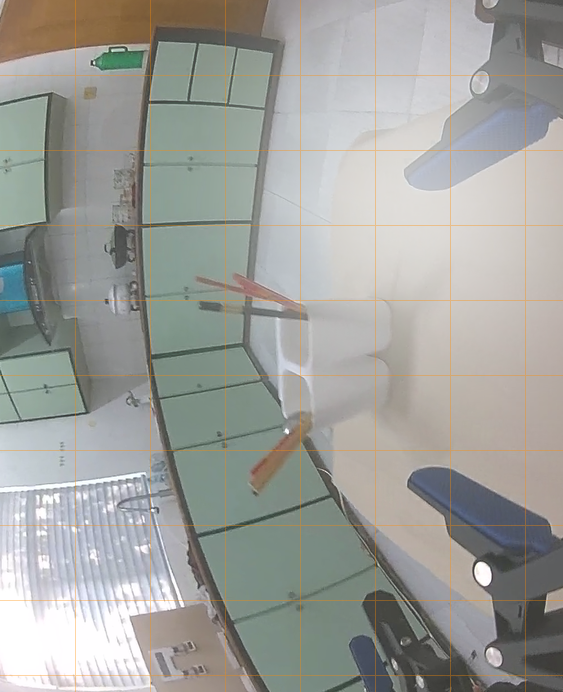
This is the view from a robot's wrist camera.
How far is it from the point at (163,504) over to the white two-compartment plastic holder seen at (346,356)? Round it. 200 cm
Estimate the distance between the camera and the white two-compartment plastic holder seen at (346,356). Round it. 38 cm
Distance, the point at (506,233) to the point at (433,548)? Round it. 39 cm
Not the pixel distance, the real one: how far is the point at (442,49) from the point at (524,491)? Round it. 111 cm
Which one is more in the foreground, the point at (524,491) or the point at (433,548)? the point at (524,491)
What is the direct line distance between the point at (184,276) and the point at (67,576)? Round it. 201 cm
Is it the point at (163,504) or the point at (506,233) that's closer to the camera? the point at (506,233)
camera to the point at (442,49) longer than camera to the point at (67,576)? no
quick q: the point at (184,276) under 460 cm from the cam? yes
